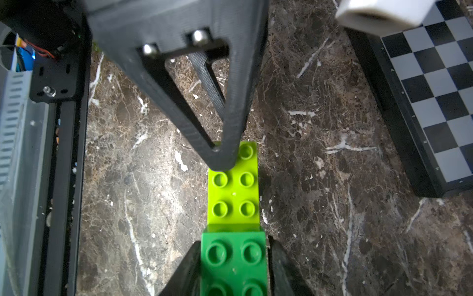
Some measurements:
- Determine the left-right offset of the chequered board at (x=431, y=50) from the fingertips.
Options: left by 26.3cm | right by 26.3cm
- right by 26.3cm
- What is the forward (approach-axis) distance from the jaw tips to the lime brick at (x=234, y=201)? (Unit: centimeters)
- 1.3cm
- How much reach is still needed along the approach axis to get level with the chequered board at (x=431, y=50)?
Options: 19.6cm | 10.6cm
- 19.6cm
- by how far is the lime brick at (x=234, y=201) above or below the gripper axis in the wrist cam image
(Unit: centimeters)
- up by 2.0cm
